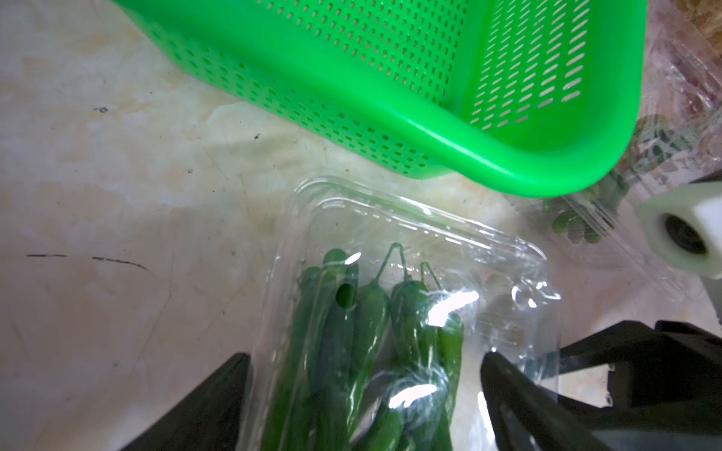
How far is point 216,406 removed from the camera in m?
0.076

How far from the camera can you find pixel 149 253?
12.9 centimetres

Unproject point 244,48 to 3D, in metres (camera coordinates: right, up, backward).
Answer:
(-0.030, 0.042, -0.065)

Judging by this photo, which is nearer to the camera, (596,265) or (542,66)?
(542,66)

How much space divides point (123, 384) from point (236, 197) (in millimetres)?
97

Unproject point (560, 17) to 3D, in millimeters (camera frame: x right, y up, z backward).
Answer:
(113, 110, -144)

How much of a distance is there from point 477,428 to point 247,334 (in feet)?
0.512

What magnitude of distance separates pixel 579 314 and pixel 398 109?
0.234 meters

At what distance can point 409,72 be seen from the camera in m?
0.188

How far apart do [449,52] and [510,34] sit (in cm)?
4.3

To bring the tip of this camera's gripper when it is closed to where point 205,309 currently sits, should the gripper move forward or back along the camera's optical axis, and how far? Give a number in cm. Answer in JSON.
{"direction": "forward", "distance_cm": 3.7}

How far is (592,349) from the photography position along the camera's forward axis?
5.57 inches

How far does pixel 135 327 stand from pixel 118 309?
0.038ft

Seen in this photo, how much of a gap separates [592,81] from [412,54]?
12.0 cm

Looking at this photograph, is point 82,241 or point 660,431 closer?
point 660,431

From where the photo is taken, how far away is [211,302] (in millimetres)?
133

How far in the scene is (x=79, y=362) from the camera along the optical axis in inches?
4.53

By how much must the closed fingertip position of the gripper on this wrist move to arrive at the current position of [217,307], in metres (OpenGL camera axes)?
(-0.077, 0.009, -0.038)

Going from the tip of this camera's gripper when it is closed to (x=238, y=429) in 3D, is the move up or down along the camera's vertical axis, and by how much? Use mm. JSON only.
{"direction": "down", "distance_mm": 18}

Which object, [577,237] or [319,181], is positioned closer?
[319,181]

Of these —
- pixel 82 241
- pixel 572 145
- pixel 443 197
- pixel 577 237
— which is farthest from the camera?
pixel 577 237

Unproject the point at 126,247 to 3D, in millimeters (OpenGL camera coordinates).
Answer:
(-119, -12, -127)

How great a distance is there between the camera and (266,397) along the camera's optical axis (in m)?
0.134

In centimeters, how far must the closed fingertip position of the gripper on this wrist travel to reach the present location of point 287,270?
7.2

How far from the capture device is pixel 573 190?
0.294ft

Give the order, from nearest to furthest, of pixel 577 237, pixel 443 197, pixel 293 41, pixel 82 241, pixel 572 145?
pixel 293 41 → pixel 572 145 → pixel 82 241 → pixel 443 197 → pixel 577 237

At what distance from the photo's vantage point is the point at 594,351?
140mm
